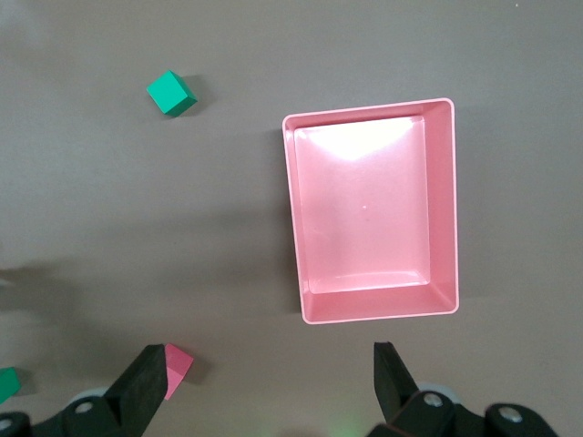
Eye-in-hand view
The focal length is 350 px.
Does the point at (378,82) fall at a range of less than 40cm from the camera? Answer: no
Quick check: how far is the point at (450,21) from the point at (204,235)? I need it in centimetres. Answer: 54.4cm
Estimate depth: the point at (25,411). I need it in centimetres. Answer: 73.5cm
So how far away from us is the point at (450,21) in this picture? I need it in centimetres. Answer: 55.6cm
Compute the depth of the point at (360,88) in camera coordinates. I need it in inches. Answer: 22.9in
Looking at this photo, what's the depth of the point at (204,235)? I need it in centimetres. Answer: 64.3cm
